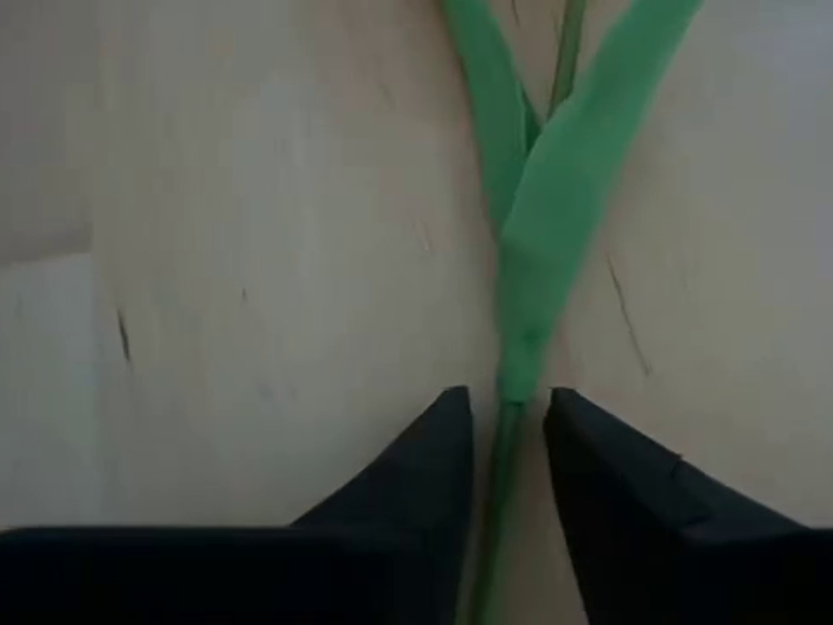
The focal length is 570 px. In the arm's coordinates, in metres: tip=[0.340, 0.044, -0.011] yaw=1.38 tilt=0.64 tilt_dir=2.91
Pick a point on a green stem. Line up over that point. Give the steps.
Green stem: at (528, 261)
Where the gripper would land: (514, 410)
Gap right in the image ≈ 0.002 m
Gap up in the image ≈ 0.028 m
Image right, in the arm's axes = (cos(yaw), sin(yaw)) = (cos(1.38), sin(1.38)) = (0.190, 0.982)
Image up, in the arm's axes = (-sin(yaw), cos(yaw)) = (-0.982, 0.190)
Move = gap right × image right + gap up × image up = 0.002 × (0.190, 0.982) + 0.028 × (-0.982, 0.190) = (-0.027, 0.007) m
Goal = tip + move = (0.340, 0.044) + (-0.027, 0.007) = (0.313, 0.051) m
Length of the move = √((-0.027)² + 0.007²) = 0.028 m
Already lined up (within 0.02 m)? 0.028 ≥ 0.02, so no
